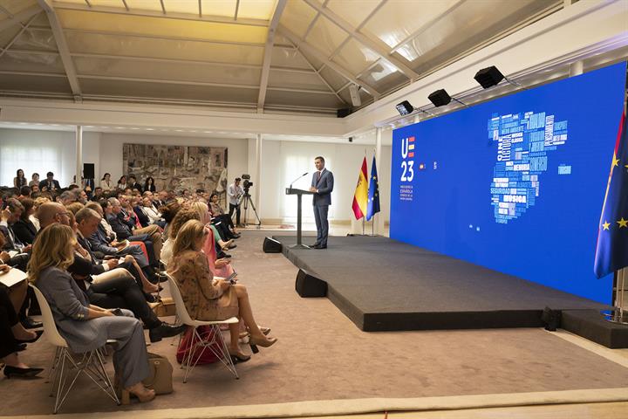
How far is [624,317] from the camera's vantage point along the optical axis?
464cm

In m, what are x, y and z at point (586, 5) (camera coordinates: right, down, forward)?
(2.70, -2.02, 5.22)

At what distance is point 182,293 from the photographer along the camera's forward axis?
3459 millimetres

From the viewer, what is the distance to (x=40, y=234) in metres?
3.06

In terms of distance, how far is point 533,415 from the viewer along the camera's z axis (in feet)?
10.00

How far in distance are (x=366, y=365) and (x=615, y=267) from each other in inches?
95.2

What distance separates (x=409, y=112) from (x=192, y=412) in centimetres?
784

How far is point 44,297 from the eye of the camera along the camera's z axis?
113 inches

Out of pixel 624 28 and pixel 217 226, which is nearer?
pixel 624 28

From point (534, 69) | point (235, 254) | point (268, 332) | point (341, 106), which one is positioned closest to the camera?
point (268, 332)

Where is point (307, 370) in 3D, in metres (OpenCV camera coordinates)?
(-0.05, 1.12, 3.67)

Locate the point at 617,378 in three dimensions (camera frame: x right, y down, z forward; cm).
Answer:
(209, 116, 363)

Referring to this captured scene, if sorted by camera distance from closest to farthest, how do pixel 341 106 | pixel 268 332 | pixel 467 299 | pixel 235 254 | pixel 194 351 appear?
pixel 194 351 → pixel 268 332 → pixel 467 299 → pixel 235 254 → pixel 341 106

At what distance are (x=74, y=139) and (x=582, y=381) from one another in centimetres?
1657

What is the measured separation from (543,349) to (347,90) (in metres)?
10.6

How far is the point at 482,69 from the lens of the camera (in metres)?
6.88

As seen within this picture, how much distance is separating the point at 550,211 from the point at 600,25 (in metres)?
2.13

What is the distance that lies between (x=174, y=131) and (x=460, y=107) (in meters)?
9.33

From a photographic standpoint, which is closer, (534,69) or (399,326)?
(399,326)

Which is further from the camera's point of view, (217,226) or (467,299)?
(217,226)

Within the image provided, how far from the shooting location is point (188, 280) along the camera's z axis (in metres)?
3.47

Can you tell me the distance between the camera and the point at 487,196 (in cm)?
768

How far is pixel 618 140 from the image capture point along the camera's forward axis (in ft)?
15.0
